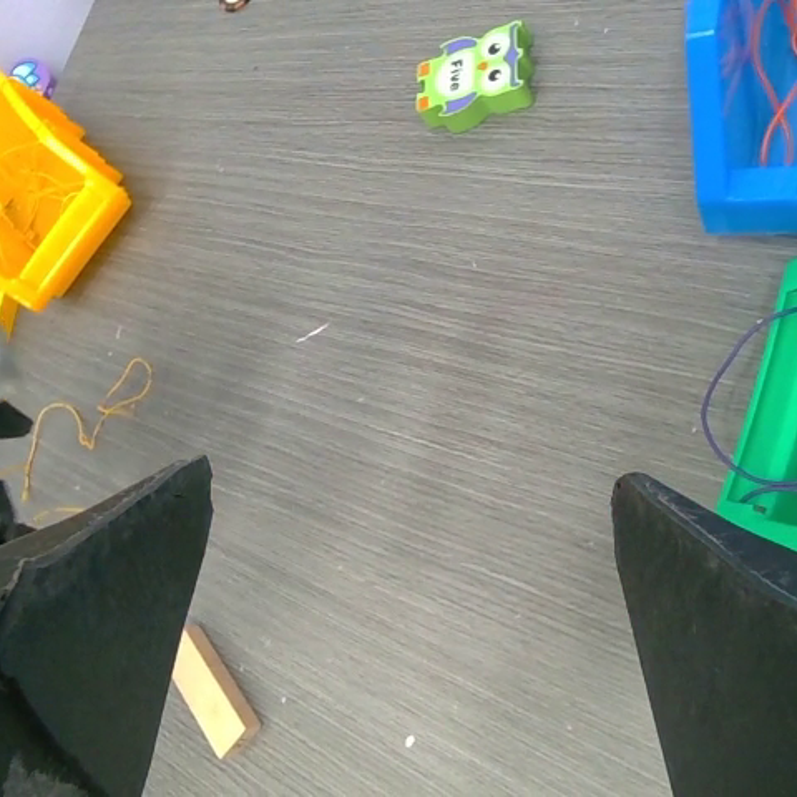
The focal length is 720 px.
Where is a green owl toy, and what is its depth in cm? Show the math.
Pixel: (474, 82)
Edges: (416, 99), (529, 61)
Apparent size = sqrt((529 - 416)^2 + (99 - 61)^2) = 119 px
Real size ≈ 7.1 cm
Distance = focal length * real size / apparent size = 720 * 7.1 / 119 = 43.0 cm
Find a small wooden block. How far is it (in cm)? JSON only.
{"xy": [229, 723], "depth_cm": 38.9}
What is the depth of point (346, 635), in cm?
38.6
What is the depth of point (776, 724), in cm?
8.1
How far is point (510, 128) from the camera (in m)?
0.422
